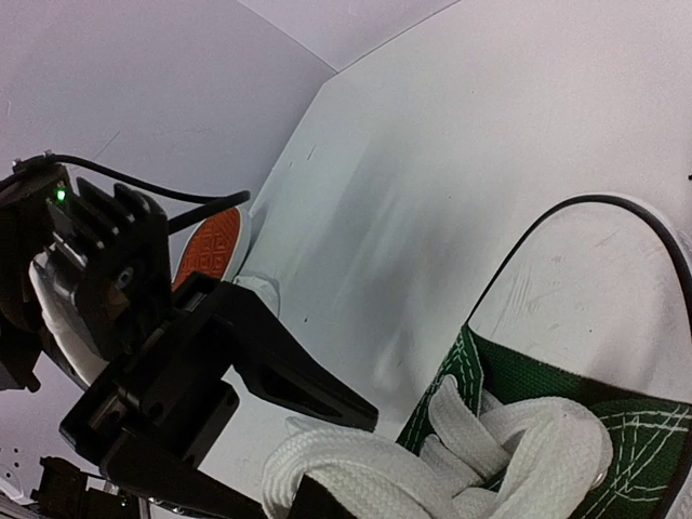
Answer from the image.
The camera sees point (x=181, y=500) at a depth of 99 millimeters.
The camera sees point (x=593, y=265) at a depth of 78 millimeters.
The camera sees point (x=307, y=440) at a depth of 78 millimeters.
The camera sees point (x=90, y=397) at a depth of 114 millimeters.
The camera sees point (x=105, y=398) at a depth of 117 millimeters.
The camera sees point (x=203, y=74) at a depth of 548 millimeters.
